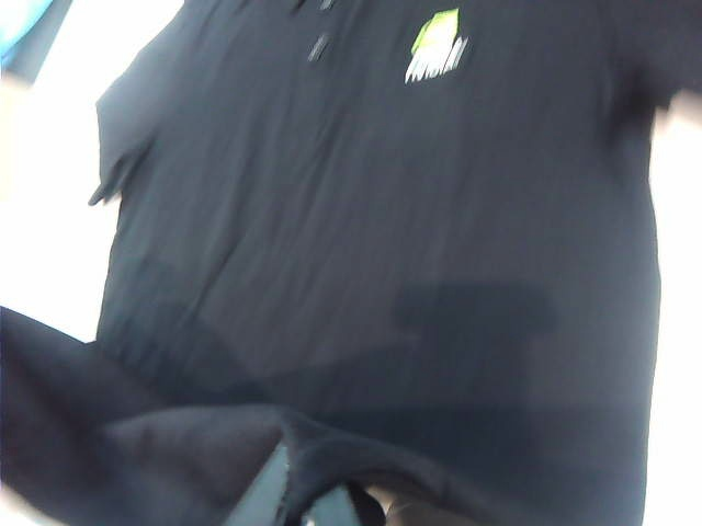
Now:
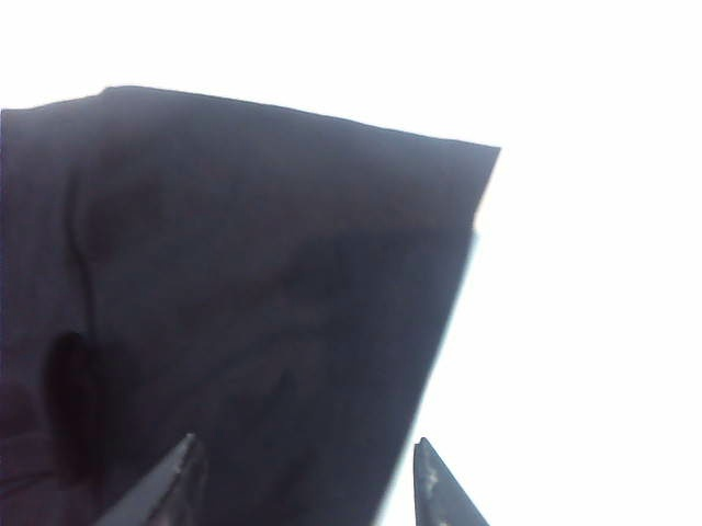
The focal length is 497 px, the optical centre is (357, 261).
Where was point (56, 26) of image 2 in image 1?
out of view
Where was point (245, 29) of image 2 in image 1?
out of view
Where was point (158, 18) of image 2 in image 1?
out of view
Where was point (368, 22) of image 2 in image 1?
out of view
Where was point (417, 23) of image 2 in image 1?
out of view
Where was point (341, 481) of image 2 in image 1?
out of view
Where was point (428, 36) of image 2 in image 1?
out of view
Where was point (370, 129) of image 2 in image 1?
out of view
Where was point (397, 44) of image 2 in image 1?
out of view
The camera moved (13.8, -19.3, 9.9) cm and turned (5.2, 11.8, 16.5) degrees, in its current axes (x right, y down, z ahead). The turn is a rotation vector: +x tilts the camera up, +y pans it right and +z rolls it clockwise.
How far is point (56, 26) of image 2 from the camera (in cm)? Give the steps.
In image 1: out of view, so can't triangulate
Estimated depth ≈ 30.3 cm
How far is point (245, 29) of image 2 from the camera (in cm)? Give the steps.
In image 1: out of view, so can't triangulate
Estimated depth ≈ 23.1 cm
